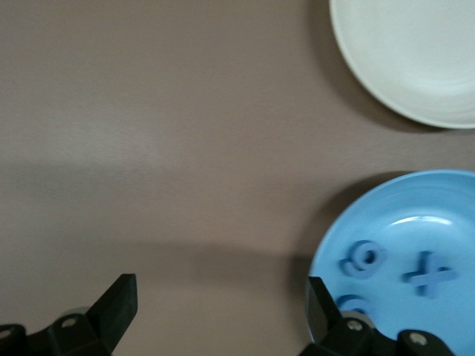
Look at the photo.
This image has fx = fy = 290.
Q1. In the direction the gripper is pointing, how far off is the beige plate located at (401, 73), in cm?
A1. 8.0

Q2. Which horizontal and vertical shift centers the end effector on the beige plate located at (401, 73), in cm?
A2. right 14.1, then up 14.3

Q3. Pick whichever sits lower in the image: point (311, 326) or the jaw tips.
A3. point (311, 326)

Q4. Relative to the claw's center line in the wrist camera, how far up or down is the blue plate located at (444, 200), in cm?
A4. up 4.1

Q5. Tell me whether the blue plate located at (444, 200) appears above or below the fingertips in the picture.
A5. above

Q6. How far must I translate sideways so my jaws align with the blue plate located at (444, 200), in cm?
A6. right 17.4

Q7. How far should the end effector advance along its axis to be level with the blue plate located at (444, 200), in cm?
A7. 6.7

